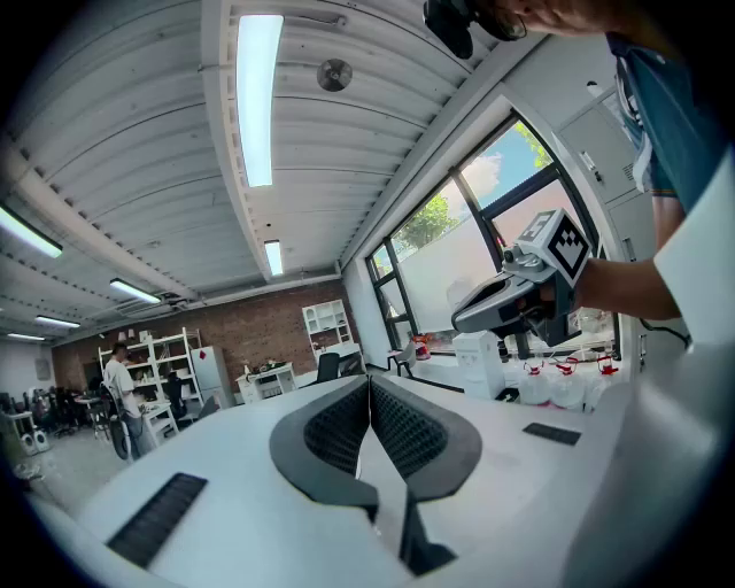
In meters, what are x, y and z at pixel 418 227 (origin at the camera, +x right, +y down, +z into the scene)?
(0.814, -1.024, 2.655)

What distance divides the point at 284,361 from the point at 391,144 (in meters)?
4.825

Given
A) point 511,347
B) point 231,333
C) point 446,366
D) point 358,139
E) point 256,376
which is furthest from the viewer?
point 231,333

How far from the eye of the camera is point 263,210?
201.0 centimetres

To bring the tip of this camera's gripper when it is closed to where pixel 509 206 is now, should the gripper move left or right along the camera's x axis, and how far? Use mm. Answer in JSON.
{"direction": "right", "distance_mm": 1472}

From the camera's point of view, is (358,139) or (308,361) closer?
(358,139)

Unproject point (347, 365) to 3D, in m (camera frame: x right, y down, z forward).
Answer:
(-0.395, 1.425, 3.147)

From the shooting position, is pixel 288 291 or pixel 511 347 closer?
pixel 511 347

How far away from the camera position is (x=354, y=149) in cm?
159.0

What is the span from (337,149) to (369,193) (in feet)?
3.164

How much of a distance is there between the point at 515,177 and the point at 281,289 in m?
5.051

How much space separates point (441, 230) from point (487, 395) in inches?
83.15

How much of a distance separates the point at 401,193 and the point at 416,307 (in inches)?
77.08

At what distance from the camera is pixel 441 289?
255.4 centimetres

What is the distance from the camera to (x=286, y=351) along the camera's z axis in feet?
13.344

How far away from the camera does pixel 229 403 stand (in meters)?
2.799

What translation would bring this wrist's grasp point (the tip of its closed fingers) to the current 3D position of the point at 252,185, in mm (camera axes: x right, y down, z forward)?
(-997, -958, 1075)

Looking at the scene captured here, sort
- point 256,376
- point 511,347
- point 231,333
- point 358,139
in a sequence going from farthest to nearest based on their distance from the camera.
point 231,333 > point 256,376 > point 511,347 > point 358,139

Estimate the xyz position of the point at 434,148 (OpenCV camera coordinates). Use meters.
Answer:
(0.742, -1.594, 1.547)

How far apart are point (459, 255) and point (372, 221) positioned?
1568 millimetres

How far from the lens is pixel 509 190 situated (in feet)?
4.553

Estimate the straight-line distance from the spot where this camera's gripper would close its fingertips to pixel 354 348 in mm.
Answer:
4361

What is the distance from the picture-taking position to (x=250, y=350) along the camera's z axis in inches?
146.53

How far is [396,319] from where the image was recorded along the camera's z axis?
3.717 m

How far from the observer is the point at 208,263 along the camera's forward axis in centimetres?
255.4

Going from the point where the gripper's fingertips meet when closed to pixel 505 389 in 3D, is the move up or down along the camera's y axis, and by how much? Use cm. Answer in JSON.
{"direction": "down", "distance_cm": 98.0}
